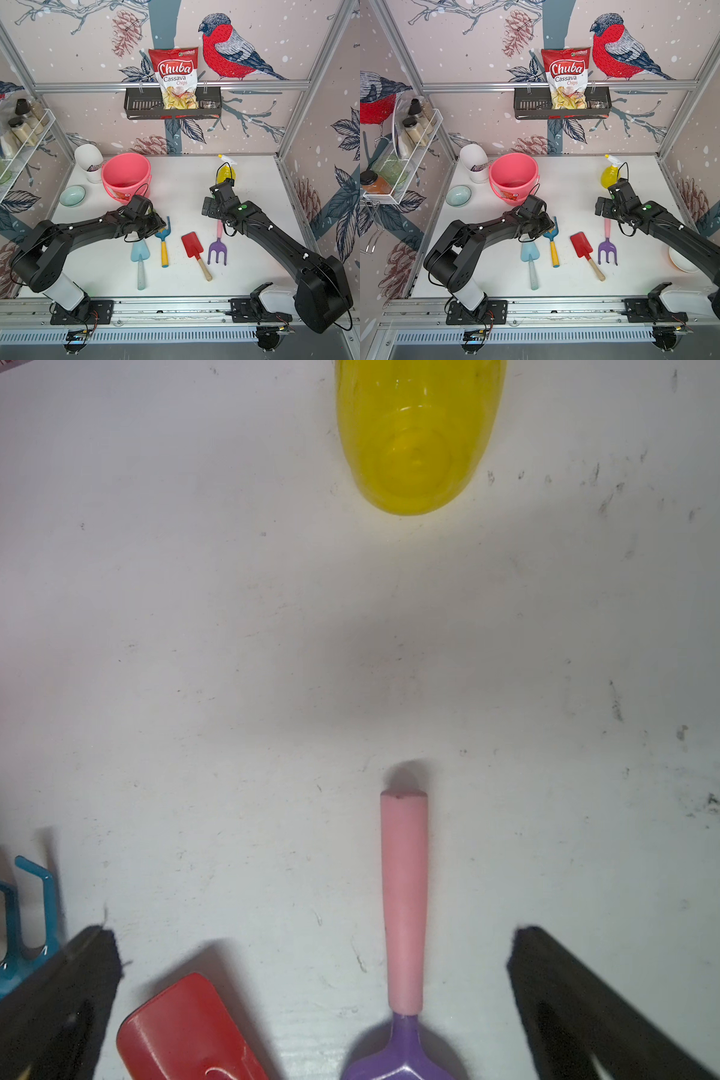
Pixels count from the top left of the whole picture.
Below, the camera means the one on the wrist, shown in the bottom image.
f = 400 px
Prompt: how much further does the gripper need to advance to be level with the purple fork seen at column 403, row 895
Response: roughly 0.084 m

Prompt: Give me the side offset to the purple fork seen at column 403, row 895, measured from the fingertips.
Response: 0.044 m to the right

